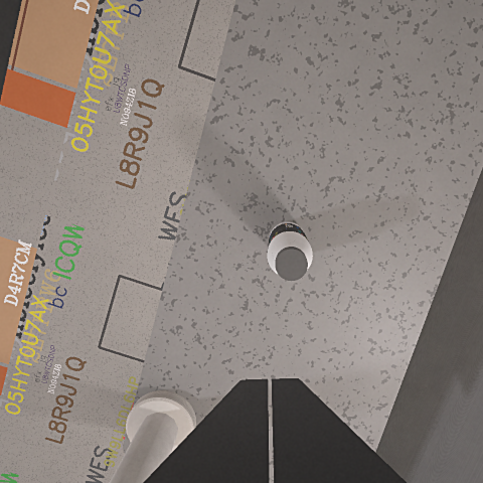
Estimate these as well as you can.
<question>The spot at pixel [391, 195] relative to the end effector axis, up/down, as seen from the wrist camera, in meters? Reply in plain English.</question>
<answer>Shift 0.015 metres up to line up.</answer>
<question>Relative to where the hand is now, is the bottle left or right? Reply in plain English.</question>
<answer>Pretty sure it's right.</answer>
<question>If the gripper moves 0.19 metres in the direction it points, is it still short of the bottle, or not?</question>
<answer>yes</answer>
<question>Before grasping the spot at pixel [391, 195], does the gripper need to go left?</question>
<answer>no</answer>
